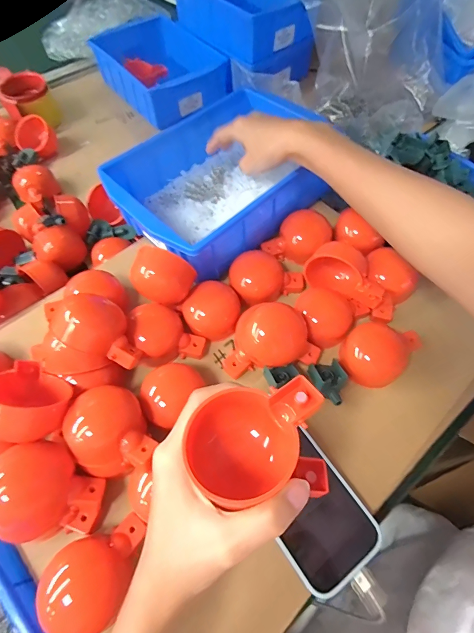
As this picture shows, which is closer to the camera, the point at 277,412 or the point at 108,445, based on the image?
the point at 277,412

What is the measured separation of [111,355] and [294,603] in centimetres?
25.0

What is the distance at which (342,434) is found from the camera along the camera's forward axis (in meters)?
0.33

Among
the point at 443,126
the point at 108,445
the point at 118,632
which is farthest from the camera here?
the point at 443,126

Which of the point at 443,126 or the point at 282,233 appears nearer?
the point at 282,233

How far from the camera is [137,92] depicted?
0.63m

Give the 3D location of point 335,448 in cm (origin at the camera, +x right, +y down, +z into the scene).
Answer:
(9.2, 12.3, 32.3)

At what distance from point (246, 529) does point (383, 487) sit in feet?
0.62

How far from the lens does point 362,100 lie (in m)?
0.60

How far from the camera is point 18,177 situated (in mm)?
543

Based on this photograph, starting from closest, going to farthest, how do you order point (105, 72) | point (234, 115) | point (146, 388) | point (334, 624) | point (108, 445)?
point (108, 445), point (146, 388), point (334, 624), point (234, 115), point (105, 72)

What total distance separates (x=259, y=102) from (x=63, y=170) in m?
0.36

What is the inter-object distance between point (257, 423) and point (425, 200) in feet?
0.69

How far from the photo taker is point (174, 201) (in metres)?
0.44

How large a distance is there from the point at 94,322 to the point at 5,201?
1.367 feet

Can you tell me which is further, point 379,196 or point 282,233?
point 282,233

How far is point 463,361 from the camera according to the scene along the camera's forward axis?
348 millimetres

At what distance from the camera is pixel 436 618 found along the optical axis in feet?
0.83

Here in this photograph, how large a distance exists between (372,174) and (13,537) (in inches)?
15.70

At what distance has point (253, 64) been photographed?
0.62 meters

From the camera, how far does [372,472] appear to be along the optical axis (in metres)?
0.32

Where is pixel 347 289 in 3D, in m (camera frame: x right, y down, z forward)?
(0.121, -0.030, 0.381)

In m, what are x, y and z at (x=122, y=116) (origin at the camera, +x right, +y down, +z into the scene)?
(-0.223, -0.390, 0.678)
